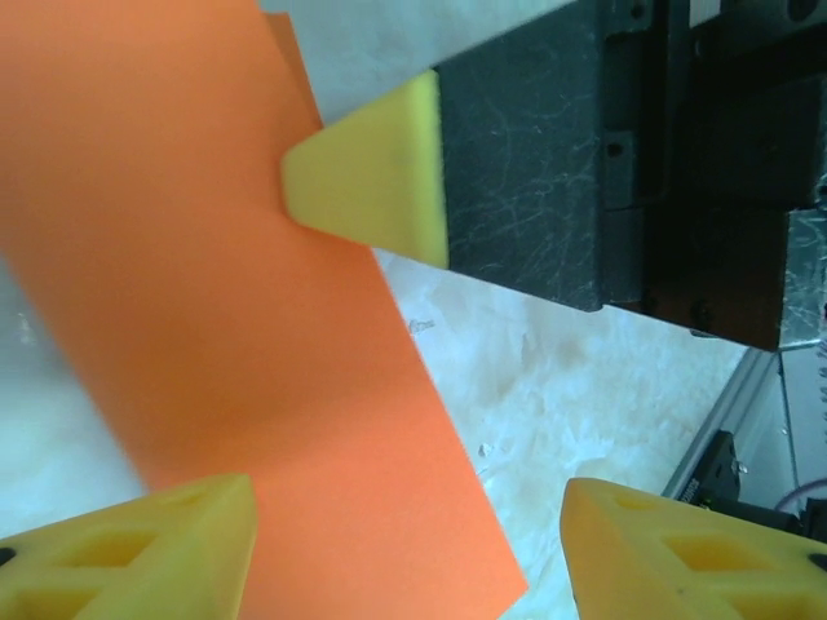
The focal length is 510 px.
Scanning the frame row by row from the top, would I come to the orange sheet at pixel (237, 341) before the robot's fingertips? Yes.
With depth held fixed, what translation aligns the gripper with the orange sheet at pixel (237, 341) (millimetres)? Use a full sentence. Before approaching the orange sheet, the arm must first move 43 mm to the left and 11 mm up.
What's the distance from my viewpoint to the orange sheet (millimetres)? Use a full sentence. The distance between the lens and the orange sheet is 125 mm.
